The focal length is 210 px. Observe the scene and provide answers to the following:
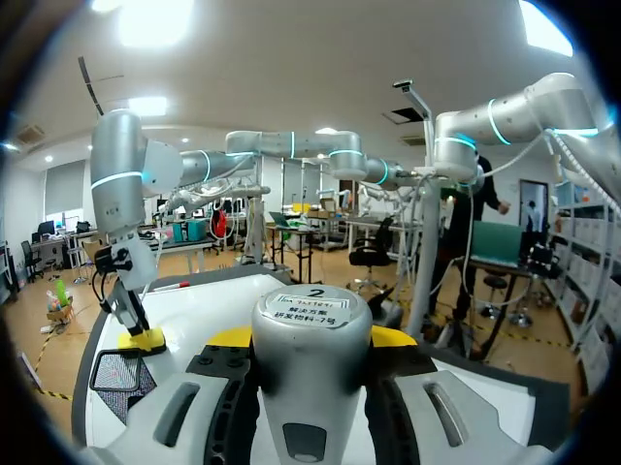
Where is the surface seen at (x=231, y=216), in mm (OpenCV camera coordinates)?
(-1998, -562, 4568)

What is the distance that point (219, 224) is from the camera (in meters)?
3.898

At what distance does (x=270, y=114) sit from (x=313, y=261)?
2765 millimetres

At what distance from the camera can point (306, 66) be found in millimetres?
1701

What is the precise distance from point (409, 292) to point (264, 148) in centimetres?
239.9

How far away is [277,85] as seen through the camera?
211.4 centimetres

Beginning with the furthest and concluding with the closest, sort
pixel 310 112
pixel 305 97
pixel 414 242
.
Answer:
pixel 414 242 → pixel 310 112 → pixel 305 97

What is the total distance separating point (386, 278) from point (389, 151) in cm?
342.1

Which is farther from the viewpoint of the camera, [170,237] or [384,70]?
[384,70]

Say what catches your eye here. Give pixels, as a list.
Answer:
- paper label (312,305)

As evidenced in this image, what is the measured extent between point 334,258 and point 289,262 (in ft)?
3.137

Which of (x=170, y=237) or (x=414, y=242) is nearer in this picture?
(x=170, y=237)

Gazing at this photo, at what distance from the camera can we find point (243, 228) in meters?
4.637

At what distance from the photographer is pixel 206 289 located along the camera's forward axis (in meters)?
0.595

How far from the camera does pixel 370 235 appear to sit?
4151mm

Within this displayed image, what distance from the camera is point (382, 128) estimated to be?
11.259ft

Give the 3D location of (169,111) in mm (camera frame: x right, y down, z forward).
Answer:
(-2375, -2088, 2194)

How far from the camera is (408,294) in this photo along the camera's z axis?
2.272 m
